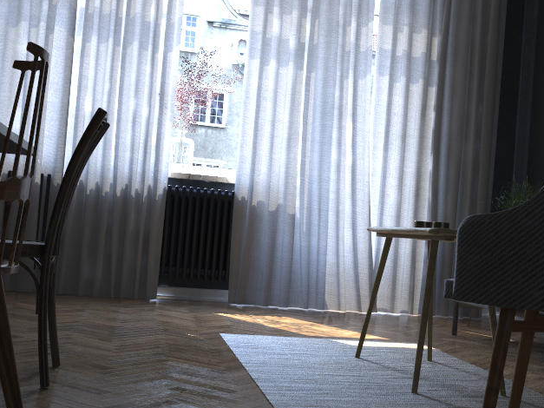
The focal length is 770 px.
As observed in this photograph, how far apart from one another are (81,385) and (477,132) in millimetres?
3850

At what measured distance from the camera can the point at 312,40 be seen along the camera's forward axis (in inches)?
202

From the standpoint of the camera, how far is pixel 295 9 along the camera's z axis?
17.0ft

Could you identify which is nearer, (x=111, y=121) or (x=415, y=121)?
(x=111, y=121)

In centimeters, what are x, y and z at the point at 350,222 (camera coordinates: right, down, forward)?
(53, 13, 517)

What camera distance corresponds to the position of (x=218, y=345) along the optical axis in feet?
10.6

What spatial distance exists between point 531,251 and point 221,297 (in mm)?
3588

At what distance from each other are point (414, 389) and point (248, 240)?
104 inches

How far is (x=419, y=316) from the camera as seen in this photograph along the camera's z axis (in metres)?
5.18

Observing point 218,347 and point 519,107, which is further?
point 519,107

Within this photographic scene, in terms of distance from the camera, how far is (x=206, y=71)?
5.03m

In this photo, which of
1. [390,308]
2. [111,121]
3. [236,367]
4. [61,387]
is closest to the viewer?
[61,387]

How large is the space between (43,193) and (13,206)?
7.7 inches

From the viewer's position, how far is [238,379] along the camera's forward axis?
8.27ft

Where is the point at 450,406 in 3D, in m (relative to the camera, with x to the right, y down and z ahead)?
(0.54, 0.61, 2.30)

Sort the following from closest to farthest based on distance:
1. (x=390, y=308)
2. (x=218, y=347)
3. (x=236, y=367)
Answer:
(x=236, y=367) → (x=218, y=347) → (x=390, y=308)

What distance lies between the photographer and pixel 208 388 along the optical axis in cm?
235

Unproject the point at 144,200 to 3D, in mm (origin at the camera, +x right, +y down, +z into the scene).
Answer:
(-802, -19, 4915)

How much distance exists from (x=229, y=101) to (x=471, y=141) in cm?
172

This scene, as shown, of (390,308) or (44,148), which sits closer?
(44,148)

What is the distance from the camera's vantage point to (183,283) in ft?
17.0

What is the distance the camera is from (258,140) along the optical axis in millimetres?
5052

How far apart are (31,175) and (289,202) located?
11.2 ft
